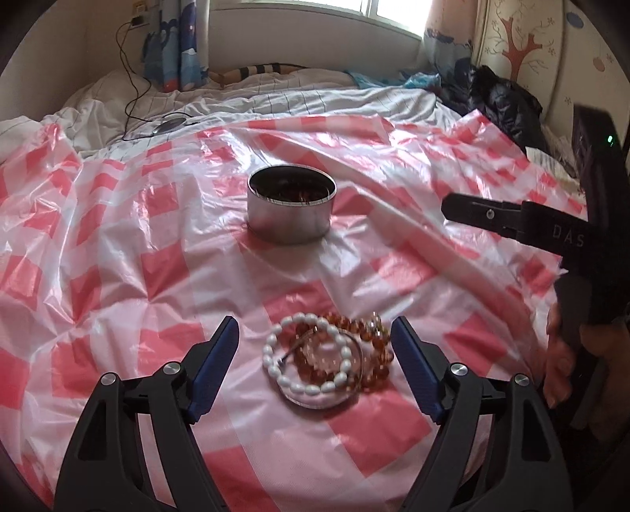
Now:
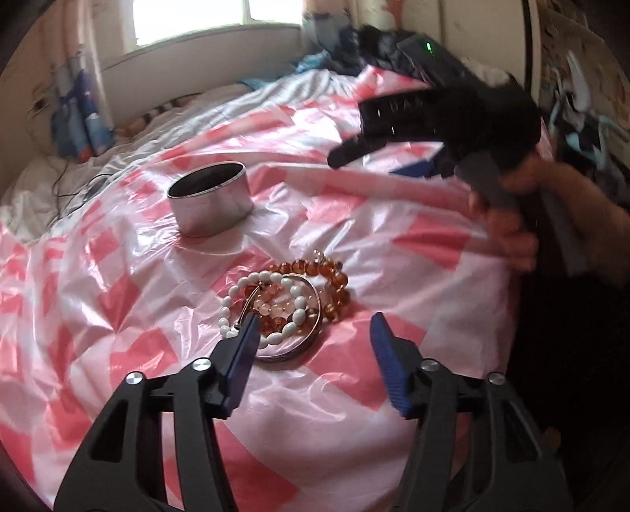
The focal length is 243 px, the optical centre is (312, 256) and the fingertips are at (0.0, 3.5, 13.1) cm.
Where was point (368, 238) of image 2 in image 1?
[424, 319]
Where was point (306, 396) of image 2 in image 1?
[319, 448]
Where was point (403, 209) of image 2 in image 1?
[464, 301]
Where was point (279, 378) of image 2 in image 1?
[302, 424]
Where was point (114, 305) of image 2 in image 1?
[156, 271]
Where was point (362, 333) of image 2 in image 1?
[384, 412]
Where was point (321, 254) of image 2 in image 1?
[378, 320]
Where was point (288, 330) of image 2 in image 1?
[327, 388]
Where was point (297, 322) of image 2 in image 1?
[337, 384]
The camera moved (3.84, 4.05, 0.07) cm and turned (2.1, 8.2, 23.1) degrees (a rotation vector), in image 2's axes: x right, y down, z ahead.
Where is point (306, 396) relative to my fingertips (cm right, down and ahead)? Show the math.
Same point in image 1: (319, 448)
Lens distortion: too large to triangulate
Depth by eye: about 11.2 cm
Right of the camera: about -0.4 cm
Down from the camera: about 7.4 cm
From the fingertips = (right, down, depth) - fingertips = (-0.4, 7.4, 11.2) - (0.0, 3.5, 13.1) = (-0.4, 3.9, -1.9) cm
Between the fingers? no
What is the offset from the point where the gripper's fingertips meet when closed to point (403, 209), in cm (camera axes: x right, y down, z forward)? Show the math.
Same point in image 1: (464, 301)
Lens distortion: significant, but it mostly cancels in the depth
Without the rotation = (464, 301) rotated by (-2.1, -8.2, -23.1) degrees = (427, 254)
Disparity in y = 254 - 209 = 45 px
Pixels from centre = 254 - 256 = -2 px
Depth = (focal length * move down - pixels from centre * move ahead) / disparity = (243 * 4.05 - (-2) * 0.07) / 45 = (984.15 - (-0.14)) / 45 = 984.29 / 45 = 21.9 cm
Right of the camera: about 8.7 cm
Down from the camera: about -4.5 cm
From the fingertips = (right, down, depth) - fingertips = (8.7, -4.5, 21.9) - (0.0, 3.5, 13.1) = (8.7, -8.0, 8.8) cm
Between the fingers? no
